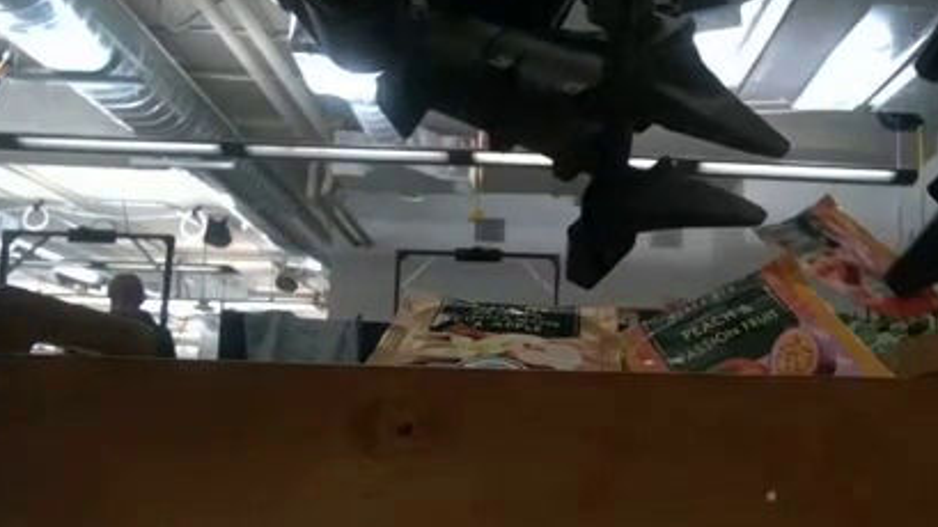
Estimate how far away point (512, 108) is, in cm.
37.7
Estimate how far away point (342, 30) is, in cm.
39.4
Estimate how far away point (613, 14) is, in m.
0.312
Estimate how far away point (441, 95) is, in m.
0.400
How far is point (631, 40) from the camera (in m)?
0.338
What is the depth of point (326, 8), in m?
0.383
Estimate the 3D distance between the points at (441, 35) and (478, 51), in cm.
2.5
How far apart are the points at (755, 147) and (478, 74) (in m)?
0.145
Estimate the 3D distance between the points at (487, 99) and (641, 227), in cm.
10.3
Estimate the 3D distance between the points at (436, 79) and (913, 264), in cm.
25.4
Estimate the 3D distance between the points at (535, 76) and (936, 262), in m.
0.206
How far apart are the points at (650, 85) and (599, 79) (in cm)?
3.9
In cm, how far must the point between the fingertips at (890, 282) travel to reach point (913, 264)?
1.3
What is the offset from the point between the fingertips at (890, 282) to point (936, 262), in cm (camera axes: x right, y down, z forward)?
1.5, -0.8, -1.2
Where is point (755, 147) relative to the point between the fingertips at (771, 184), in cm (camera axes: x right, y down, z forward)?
-1.2, -1.3, -1.5
